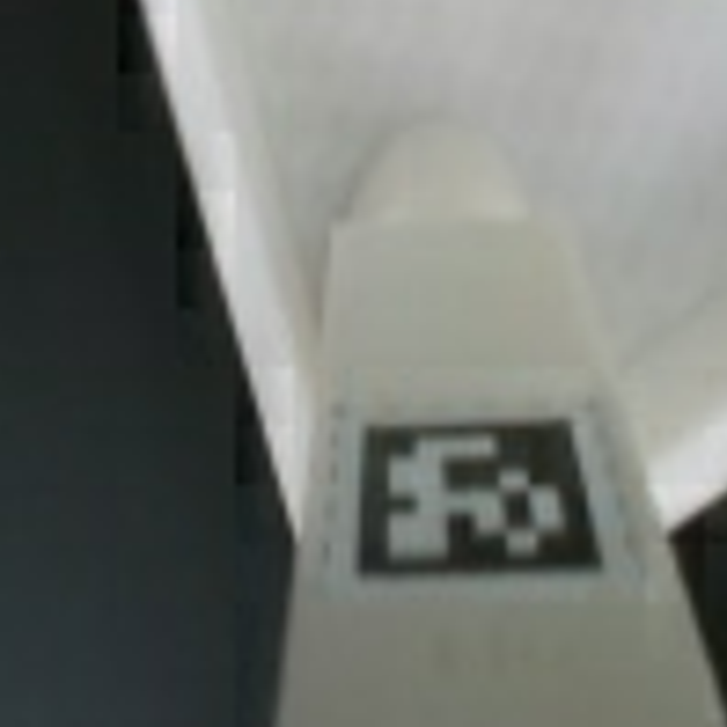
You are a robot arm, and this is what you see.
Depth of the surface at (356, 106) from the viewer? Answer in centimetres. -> It's 18.5 cm away.
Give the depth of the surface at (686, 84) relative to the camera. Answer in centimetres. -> I'd estimate 18.4 cm.
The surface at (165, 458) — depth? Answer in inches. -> 7.8 in.
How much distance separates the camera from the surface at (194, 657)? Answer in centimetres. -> Roughly 20.4 cm.
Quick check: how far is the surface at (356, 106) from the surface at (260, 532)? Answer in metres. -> 0.045 m
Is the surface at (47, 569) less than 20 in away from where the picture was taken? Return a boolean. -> true
